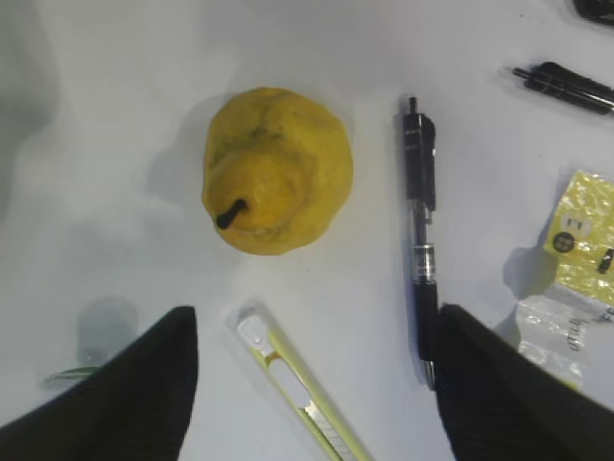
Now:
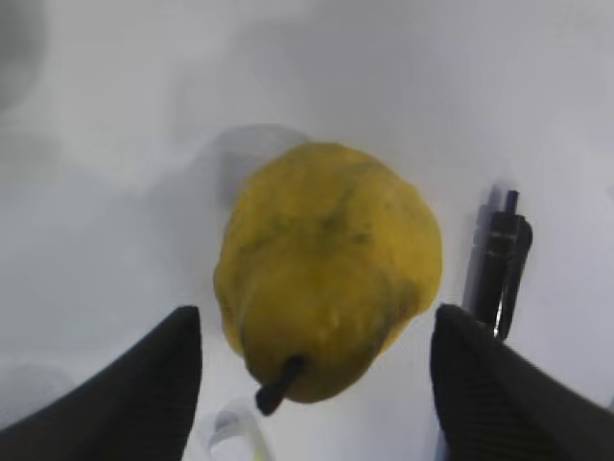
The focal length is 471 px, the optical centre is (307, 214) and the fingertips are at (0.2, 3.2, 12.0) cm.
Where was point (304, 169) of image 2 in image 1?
[237, 105]
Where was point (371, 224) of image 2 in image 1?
[283, 126]
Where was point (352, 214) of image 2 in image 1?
[269, 123]
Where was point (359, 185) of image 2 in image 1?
[273, 104]
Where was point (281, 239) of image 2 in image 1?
[229, 152]
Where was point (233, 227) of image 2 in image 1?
[205, 160]
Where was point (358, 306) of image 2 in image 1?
[278, 176]
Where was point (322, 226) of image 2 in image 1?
[252, 135]
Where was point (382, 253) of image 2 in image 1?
[293, 144]
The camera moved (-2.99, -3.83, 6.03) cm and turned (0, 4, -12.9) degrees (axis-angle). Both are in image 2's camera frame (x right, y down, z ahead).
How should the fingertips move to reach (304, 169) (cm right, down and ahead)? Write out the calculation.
In image 1: (237, 105)
Lens distortion: small
Without the rotation = (237, 105) rotated by (0, -4, 12.9) degrees = (230, 87)
Shift in y = 87 − 169 = -82 px
Pixels from centre = 87 − 214 = -127 px
Depth = (focal length × move down − pixels from centre × move ahead) ÷ shift = (471 × (-3.83) − (-127) × 6.03) ÷ (-82) = (-1803.93 − (-765.81)) ÷ (-82) = -1038.12 ÷ (-82) = 12.7 cm
Right of the camera = (x − centre x) × depth ÷ focal length = (304 − 307) × 12.7 ÷ 471 = -0.1 cm
Down from the camera = (y − centre y) × depth ÷ focal length = (169 − 214) × 12.7 ÷ 471 = -1.2 cm
From the fingertips = (right, down, depth) − fingertips = (-0.1, -1.2, 12.7) − (0.2, 3.2, 12.0) = (-0.3, -4.4, 0.7) cm
Would closing now pinch that exact spot? no
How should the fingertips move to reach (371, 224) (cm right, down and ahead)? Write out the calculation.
In image 1: (283, 126)
Lens distortion: small
Without the rotation = (283, 126) rotated by (0, -4, 12.9) degrees = (271, 119)
Shift in y = 119 − 224 = -105 px
Pixels from centre = 119 − 214 = -95 px
Depth = (focal length × move down − pixels from centre × move ahead) ÷ shift = (471 × (-3.83) − (-95) × 6.03) ÷ (-105) = (-1803.93 − (-572.85)) ÷ (-105) = -1231.08 ÷ (-105) = 11.7 cm
Right of the camera = (x − centre x) × depth ÷ focal length = (371 − 307) × 11.7 ÷ 471 = 1.6 cm
Down from the camera = (y − centre y) × depth ÷ focal length = (224 − 214) × 11.7 ÷ 471 = 0.2 cm
From the fingertips = (right, down, depth) − fingertips = (1.6, 0.2, 11.7) − (0.2, 3.2, 12.0) = (1.4, -3.0, -0.3) cm
Would closing now pinch that exact spot? no
